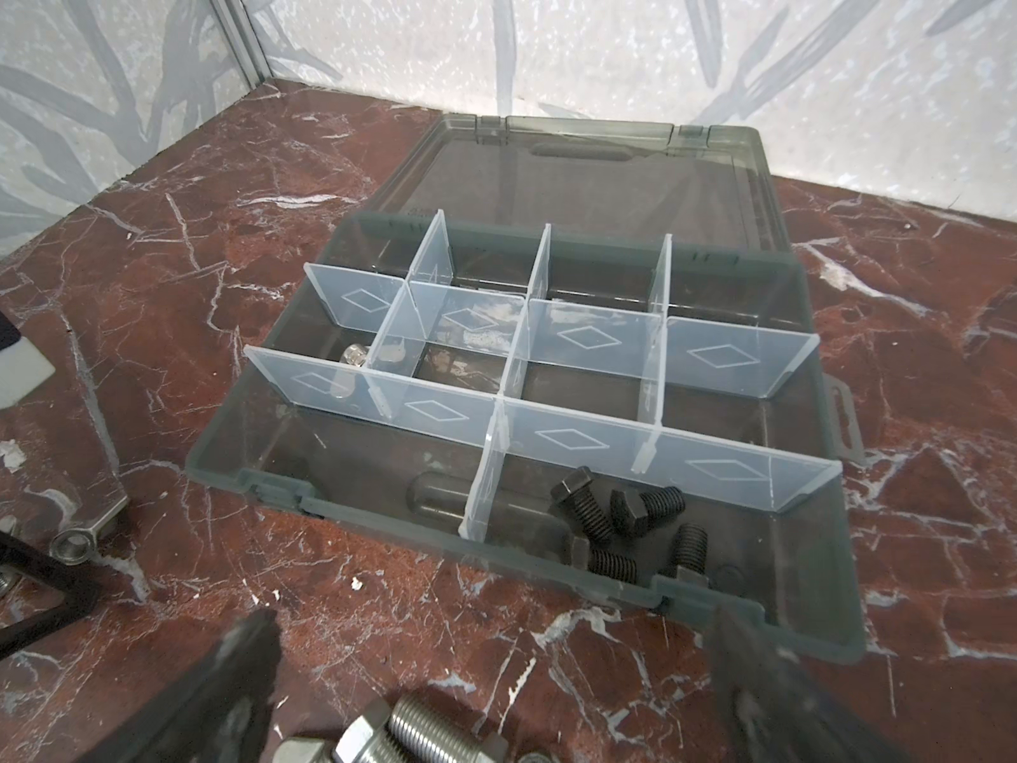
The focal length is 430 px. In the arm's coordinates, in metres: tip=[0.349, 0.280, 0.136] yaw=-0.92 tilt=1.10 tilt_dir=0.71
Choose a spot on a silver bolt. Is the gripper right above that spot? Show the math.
Silver bolt: pixel (429, 735)
Going straight down, the gripper lands at: (513, 676)
Gap right in the image ≈ -0.035 m
Gap up in the image ≈ -0.019 m
Image right, in the arm's axes = (cos(yaw), sin(yaw)) = (cos(-0.92), sin(-0.92)) = (0.606, -0.796)
Image up, in the arm's axes = (-sin(yaw), cos(yaw)) = (0.796, 0.606)
Move = gap right × image right + gap up × image up = -0.035 × (0.606, -0.796) + (-0.019) × (0.796, 0.606) = (-0.036, 0.016) m
Target = tip + move = (0.349, 0.280) + (-0.036, 0.016) = (0.313, 0.296) m
Length of the move = √((-0.036)² + 0.016²) = 0.039 m
Lined up (within 0.02 m)? 0.039 ≥ 0.02, so no
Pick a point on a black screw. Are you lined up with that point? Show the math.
Black screw: pixel (573, 494)
Going straight down, the gripper lands at: (513, 676)
Gap right in the image ≈ 0.036 m
Gap up in the image ≈ 0.075 m
Image right, in the arm's axes = (cos(yaw), sin(yaw)) = (cos(-0.92), sin(-0.92)) = (0.606, -0.796)
Image up, in the arm's axes = (-sin(yaw), cos(yaw)) = (0.796, 0.606)
Move = gap right × image right + gap up × image up = 0.036 × (0.606, -0.796) + 0.075 × (0.796, 0.606) = (0.082, 0.017) m
Target = tip + move = (0.349, 0.280) + (0.082, 0.017) = (0.431, 0.297) m
Length of the move = √(0.082² + 0.017²) = 0.084 m
Lined up (within 0.02 m)? 0.084 ≥ 0.02, so no
